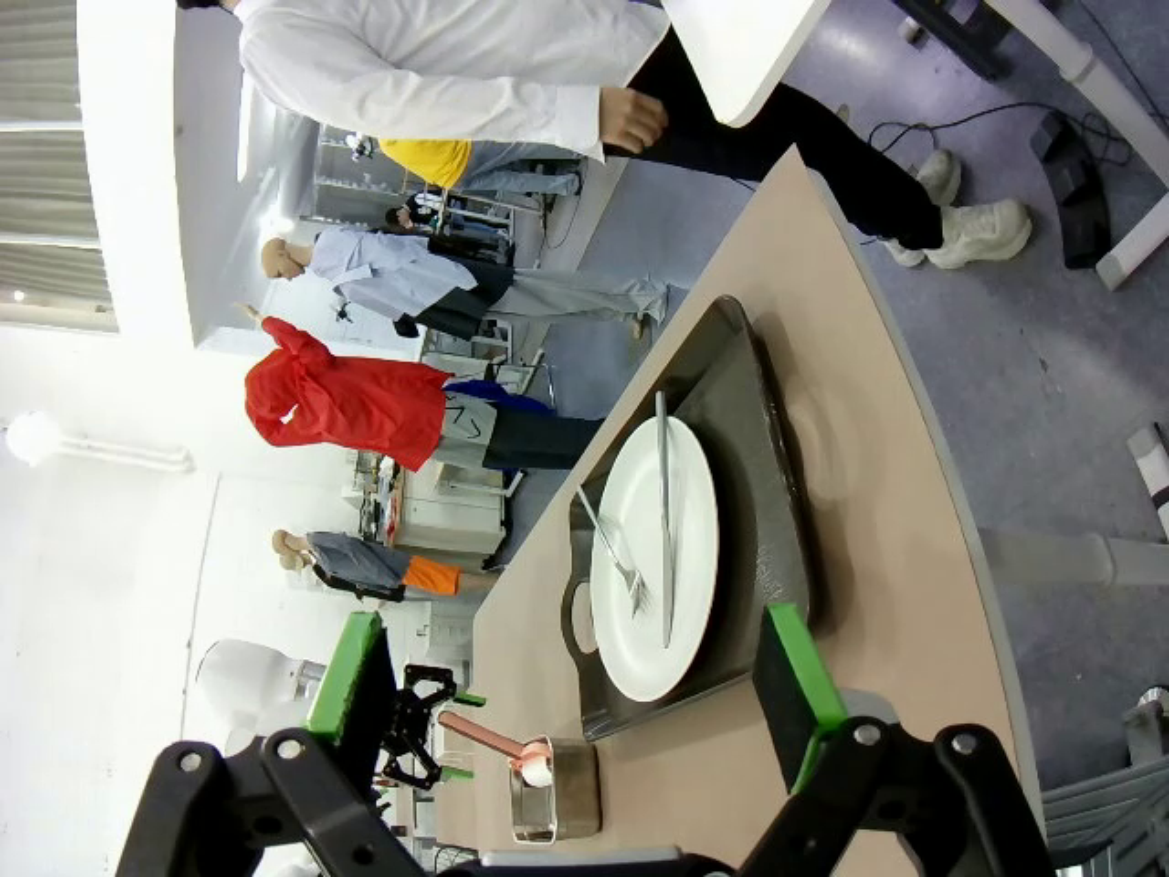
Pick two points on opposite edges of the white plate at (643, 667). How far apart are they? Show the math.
Actual size ≈ 25.2 cm
Edges: (653, 421), (653, 698)
Size in pixels = 698 - 421 = 277 px
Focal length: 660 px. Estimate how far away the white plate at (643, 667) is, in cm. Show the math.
Distance = focal length × actual size / size in pixels = 660 × 25.2 / 277 = 60.0 cm
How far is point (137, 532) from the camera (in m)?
4.683
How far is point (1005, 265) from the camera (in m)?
1.180
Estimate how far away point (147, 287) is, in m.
3.714
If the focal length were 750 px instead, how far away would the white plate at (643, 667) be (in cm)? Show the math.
Distance = focal length × actual size / size in pixels = 750 × 25.2 / 277 = 68.2 cm
